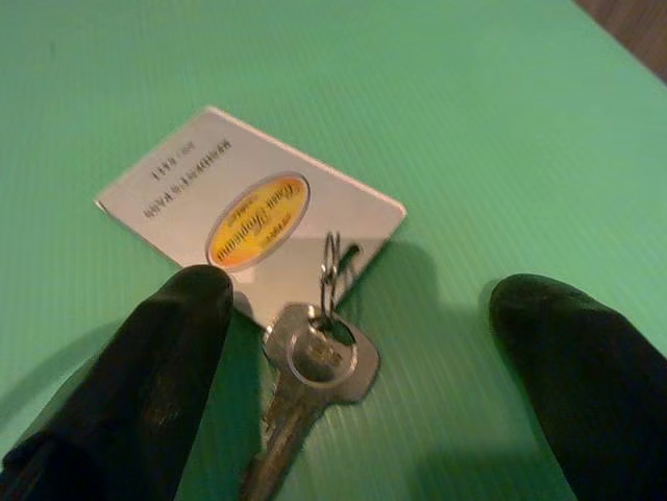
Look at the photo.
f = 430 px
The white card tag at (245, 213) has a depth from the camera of 0.118m.
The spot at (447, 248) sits 0.113m from the camera.
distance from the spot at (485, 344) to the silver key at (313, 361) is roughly 0.041m
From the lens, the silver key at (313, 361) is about 0.094m away.
